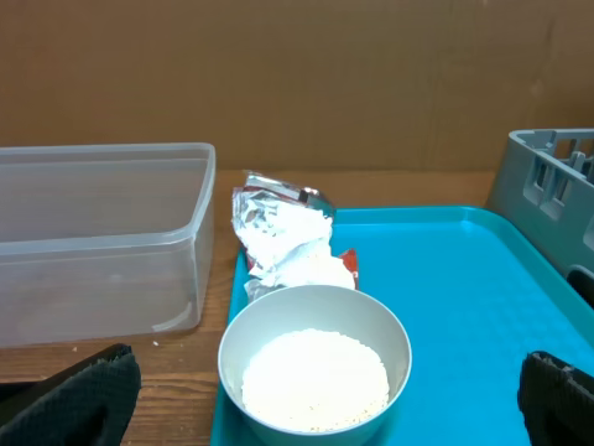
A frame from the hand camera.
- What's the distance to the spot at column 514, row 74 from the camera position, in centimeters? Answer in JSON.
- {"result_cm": 54.7}
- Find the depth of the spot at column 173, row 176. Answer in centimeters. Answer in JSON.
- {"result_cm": 42.5}
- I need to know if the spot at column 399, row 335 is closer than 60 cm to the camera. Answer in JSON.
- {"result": true}
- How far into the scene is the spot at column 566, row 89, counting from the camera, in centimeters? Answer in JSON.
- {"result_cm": 55.4}
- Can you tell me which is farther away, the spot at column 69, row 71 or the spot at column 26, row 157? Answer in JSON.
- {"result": "spot at column 69, row 71"}
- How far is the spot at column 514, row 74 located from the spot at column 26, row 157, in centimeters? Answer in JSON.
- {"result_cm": 60.6}
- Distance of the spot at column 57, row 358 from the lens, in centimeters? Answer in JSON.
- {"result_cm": 31.1}
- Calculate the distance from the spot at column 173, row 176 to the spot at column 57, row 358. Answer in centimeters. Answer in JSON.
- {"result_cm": 19.4}
